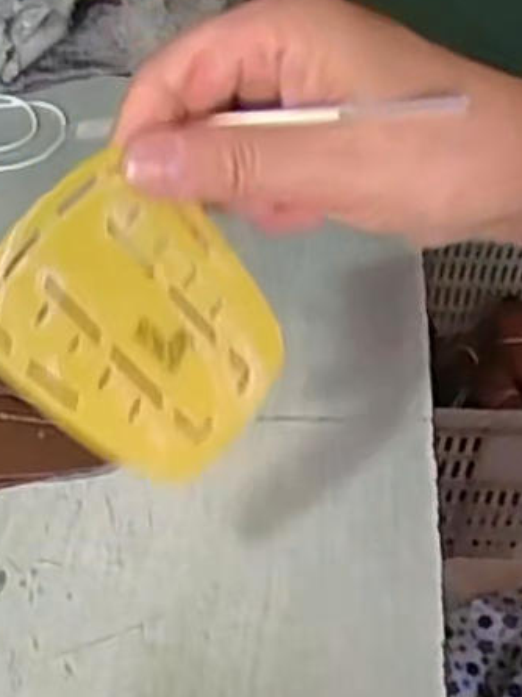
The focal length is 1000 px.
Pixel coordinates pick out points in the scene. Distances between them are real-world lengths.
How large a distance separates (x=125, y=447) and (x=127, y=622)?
5.0cm

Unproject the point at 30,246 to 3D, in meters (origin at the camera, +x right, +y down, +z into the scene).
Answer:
(-0.061, -0.027, 0.258)

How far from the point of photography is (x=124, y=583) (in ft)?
0.95

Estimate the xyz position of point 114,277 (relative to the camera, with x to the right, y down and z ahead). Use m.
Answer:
(-0.040, -0.020, 0.270)

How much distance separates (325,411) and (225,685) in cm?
10.0

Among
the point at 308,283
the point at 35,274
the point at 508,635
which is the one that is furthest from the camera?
the point at 508,635

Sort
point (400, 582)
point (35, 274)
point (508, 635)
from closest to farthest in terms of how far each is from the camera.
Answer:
point (35, 274)
point (400, 582)
point (508, 635)

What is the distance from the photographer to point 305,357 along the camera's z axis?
1.156 ft

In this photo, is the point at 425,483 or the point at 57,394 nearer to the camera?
the point at 57,394

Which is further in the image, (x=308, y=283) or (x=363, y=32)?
(x=308, y=283)

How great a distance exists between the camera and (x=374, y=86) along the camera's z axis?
0.879 feet

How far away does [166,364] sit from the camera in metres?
0.28

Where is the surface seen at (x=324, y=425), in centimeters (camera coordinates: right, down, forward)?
(2.0, 2.5, 33.1)

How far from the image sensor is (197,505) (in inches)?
12.05

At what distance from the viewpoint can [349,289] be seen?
1.240 feet

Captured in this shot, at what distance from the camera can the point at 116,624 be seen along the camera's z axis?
0.28 m

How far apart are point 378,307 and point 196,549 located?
12.3cm

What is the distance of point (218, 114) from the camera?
0.28 metres

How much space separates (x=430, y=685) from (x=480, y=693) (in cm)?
16.7

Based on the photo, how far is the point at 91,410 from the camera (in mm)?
266

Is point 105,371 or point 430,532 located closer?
point 105,371

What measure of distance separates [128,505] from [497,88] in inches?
6.37

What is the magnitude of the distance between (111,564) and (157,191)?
10.9 cm
